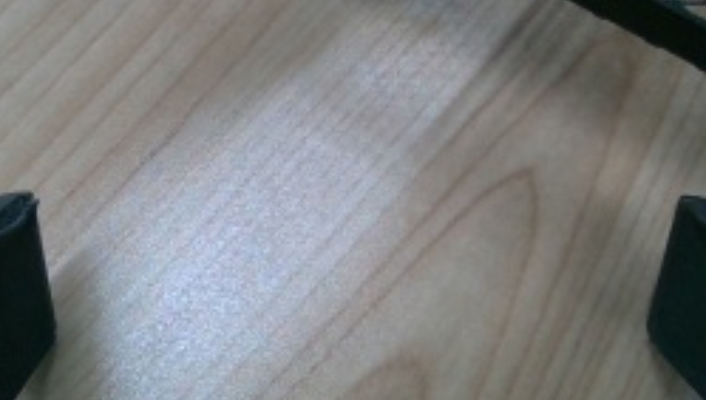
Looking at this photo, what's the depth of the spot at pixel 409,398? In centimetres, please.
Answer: around 10.9cm
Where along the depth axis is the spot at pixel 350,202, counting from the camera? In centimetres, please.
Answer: around 12.4cm
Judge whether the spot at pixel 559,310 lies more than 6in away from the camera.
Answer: no
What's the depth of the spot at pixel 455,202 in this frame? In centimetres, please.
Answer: around 12.6cm
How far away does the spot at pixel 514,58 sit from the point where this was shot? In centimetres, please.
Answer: around 14.2cm
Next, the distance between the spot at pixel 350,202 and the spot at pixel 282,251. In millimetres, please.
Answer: around 17mm
